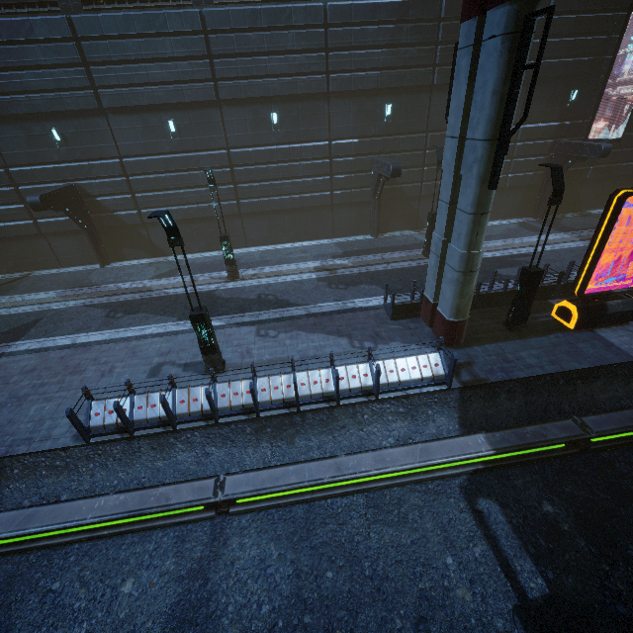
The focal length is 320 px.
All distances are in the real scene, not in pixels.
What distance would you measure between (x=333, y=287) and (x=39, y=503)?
42.4ft

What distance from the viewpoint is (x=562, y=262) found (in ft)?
54.5

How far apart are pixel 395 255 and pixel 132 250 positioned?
55.4 feet

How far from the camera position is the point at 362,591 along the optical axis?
6.67 m

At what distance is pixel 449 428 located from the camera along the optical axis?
9609 mm

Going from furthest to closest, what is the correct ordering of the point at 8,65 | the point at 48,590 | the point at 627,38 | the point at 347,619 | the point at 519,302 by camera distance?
the point at 627,38 > the point at 8,65 > the point at 519,302 > the point at 48,590 > the point at 347,619

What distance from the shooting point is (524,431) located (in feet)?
28.8

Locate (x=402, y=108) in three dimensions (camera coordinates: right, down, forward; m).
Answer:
(5.01, -12.18, 18.52)

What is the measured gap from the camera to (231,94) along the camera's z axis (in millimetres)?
16906

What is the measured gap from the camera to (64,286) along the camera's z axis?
18.1 metres

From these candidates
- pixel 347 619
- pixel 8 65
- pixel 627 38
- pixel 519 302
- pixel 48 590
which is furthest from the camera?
pixel 627 38

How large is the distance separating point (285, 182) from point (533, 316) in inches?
596

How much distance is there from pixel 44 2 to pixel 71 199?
8.63 m

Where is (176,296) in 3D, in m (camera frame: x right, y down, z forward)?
(-7.17, -1.04, 16.22)

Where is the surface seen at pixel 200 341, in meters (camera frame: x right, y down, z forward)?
(-3.86, 0.84, 10.51)

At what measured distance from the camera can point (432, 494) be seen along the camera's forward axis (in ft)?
27.1

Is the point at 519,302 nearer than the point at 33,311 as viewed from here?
Yes

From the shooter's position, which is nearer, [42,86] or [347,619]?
[347,619]

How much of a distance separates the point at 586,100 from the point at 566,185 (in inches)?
199

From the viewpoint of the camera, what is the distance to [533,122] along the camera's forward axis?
20094 mm

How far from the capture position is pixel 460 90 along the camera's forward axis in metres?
8.55

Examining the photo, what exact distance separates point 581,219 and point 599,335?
15426 mm

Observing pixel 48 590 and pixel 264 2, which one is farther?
pixel 264 2
